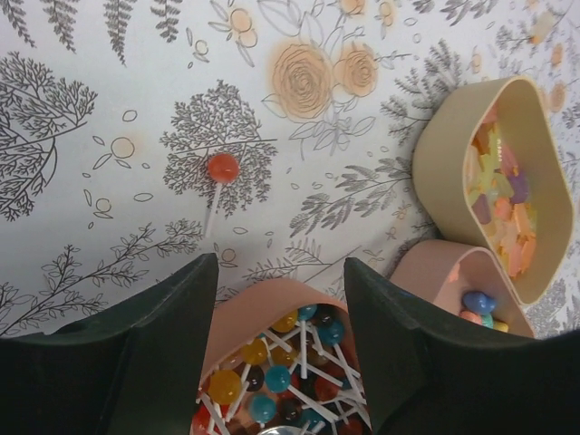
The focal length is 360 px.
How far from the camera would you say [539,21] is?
0.299m

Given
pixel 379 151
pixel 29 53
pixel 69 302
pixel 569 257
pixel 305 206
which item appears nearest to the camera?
pixel 29 53

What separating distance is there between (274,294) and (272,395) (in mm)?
73

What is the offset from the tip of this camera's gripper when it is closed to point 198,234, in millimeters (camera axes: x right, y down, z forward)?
(-40, -11, 25)

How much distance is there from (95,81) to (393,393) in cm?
15.1

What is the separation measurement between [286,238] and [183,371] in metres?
0.112

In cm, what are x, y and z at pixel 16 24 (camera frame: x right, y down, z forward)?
(-9.5, -7.0, 12.5)

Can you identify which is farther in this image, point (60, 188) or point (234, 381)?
point (234, 381)

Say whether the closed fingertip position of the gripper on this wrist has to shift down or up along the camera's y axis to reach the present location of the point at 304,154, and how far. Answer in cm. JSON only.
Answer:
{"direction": "up", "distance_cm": 5.5}

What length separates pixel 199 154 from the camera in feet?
0.550

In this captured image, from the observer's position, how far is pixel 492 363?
1.79 inches

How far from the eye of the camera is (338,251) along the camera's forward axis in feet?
0.739

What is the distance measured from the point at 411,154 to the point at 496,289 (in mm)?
133

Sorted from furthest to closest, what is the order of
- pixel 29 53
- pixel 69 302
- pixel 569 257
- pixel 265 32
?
pixel 569 257
pixel 265 32
pixel 69 302
pixel 29 53

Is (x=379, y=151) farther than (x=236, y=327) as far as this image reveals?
Yes

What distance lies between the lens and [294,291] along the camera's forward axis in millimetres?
175

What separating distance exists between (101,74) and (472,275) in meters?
0.287

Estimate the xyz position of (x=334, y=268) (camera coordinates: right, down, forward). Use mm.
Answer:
(33, 30, 226)

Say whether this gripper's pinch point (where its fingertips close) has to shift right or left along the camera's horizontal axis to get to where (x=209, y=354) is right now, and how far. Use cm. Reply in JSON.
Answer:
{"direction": "left", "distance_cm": 2.9}

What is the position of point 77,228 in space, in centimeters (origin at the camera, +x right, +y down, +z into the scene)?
(-8.5, 0.3, 14.6)

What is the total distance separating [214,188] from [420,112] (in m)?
0.155

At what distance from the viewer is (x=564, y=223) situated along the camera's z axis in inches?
11.94

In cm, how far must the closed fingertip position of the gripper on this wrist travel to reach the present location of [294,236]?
5.8

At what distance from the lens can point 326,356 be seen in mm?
191

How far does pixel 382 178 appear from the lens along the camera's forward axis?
23.5 centimetres

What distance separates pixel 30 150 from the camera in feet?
0.437

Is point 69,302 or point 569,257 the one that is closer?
point 69,302
